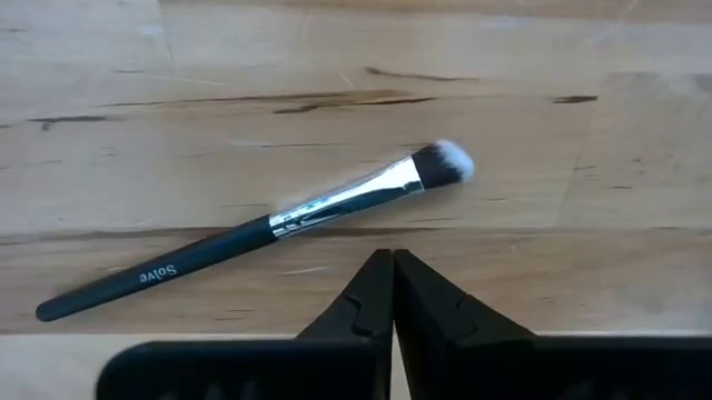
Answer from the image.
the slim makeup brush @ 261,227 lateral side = left
